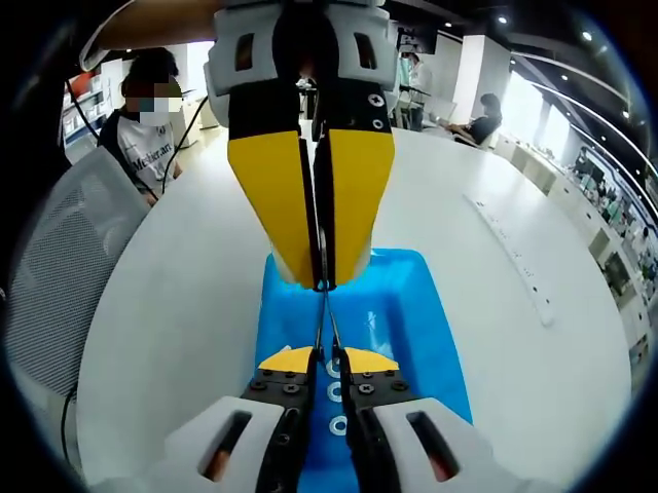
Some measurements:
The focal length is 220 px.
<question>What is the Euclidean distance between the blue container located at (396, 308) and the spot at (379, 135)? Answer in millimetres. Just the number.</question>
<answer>160</answer>
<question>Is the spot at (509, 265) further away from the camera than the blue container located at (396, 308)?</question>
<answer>yes</answer>
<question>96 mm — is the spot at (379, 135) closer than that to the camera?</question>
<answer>yes</answer>
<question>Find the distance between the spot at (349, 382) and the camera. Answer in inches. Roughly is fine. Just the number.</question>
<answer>3</answer>
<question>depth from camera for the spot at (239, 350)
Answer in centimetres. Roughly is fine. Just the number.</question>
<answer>15</answer>
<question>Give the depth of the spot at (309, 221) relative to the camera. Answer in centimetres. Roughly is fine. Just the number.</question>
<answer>6</answer>
